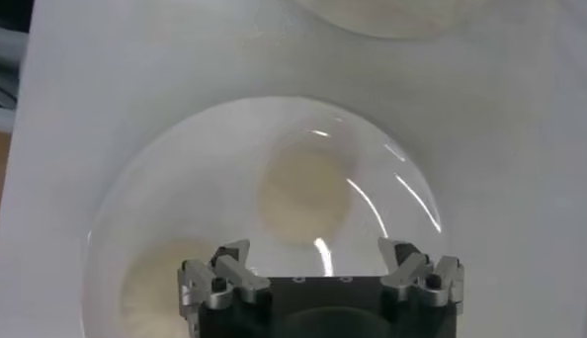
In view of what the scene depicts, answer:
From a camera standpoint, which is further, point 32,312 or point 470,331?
point 470,331

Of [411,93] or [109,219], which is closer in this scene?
[109,219]

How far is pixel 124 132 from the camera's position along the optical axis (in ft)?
0.89

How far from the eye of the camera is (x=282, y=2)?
0.928 ft

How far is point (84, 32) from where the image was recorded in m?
0.27

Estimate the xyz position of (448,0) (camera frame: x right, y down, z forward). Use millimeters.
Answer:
(143, -156, 299)

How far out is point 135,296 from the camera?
10.67 inches

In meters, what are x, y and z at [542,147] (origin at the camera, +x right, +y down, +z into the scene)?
(0.237, -0.020, 0.305)

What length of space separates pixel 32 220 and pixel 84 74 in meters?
0.12

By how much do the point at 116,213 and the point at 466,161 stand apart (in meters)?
0.31

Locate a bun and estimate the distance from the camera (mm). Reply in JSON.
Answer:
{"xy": [305, 194], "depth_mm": 290}

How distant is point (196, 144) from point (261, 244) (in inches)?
3.98

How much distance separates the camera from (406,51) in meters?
0.30

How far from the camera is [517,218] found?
1.001ft

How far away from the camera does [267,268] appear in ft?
0.94

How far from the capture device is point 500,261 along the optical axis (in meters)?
0.30

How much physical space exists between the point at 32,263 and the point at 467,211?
1.238ft
